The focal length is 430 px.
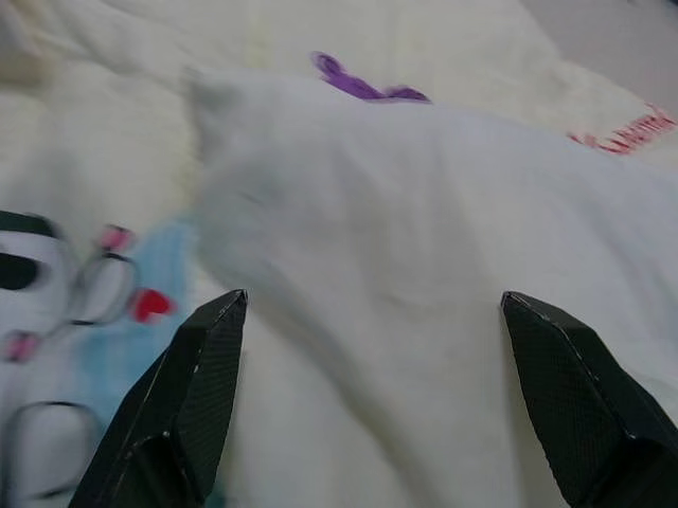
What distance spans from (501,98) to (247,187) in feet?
0.999

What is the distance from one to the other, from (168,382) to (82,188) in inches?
5.77

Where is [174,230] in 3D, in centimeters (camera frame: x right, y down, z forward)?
(-6.4, -0.6, 16.2)

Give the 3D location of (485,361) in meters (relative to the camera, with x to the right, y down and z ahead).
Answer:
(0.038, 0.031, 0.114)

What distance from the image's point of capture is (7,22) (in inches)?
8.33

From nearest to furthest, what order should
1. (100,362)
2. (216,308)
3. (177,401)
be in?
1. (177,401)
2. (216,308)
3. (100,362)

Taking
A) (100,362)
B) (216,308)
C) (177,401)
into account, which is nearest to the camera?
(177,401)

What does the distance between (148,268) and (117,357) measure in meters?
0.033

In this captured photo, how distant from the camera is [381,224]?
13.2cm

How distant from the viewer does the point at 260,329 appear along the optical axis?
0.130 meters

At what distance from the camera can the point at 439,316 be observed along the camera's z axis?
0.120 metres

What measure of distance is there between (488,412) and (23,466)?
0.121 metres

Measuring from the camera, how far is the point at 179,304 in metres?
0.141

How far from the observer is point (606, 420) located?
7.0cm

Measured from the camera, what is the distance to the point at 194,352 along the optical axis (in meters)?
0.080

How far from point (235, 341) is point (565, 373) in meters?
0.071

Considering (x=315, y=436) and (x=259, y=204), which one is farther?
(x=259, y=204)

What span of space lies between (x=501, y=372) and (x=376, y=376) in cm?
3.3

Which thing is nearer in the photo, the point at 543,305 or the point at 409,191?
the point at 543,305

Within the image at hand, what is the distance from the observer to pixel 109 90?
234 mm

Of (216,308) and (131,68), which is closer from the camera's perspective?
(216,308)

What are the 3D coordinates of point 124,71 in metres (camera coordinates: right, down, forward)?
(-0.124, -0.098, 0.243)

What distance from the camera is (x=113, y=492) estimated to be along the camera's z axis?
6.0 cm
